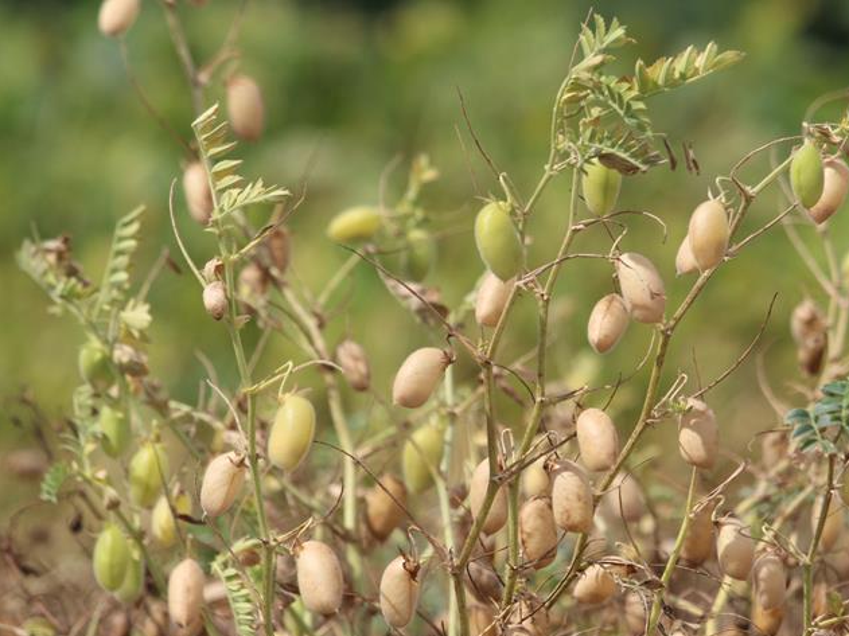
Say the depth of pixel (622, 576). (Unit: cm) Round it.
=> Somewhere near 68 centimetres.
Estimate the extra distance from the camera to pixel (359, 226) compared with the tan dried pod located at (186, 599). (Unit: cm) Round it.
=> Close to 14 centimetres.
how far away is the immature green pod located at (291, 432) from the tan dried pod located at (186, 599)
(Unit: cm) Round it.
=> Somewhere around 8 centimetres.
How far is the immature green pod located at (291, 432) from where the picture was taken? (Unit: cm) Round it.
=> That's 65 centimetres.
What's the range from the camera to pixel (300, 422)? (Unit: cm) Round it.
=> It's 65 centimetres away.
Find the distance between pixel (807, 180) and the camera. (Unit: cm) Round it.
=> 64 centimetres.
